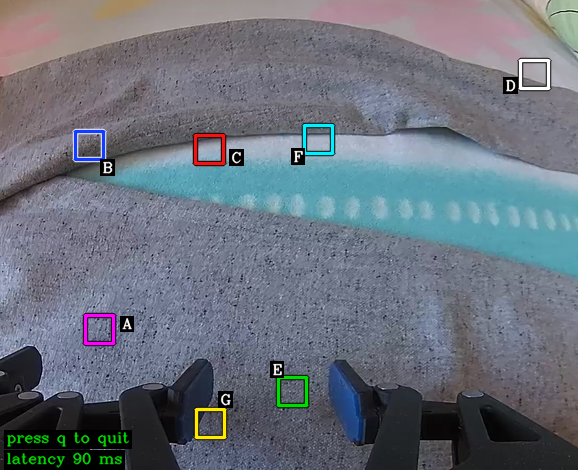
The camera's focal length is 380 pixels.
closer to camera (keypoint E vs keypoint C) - keypoint E
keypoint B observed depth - 0.24 metres
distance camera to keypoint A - 0.19 metres
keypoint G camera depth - 0.17 metres
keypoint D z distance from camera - 0.35 metres
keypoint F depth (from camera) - 0.27 metres
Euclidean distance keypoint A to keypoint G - 0.08 metres
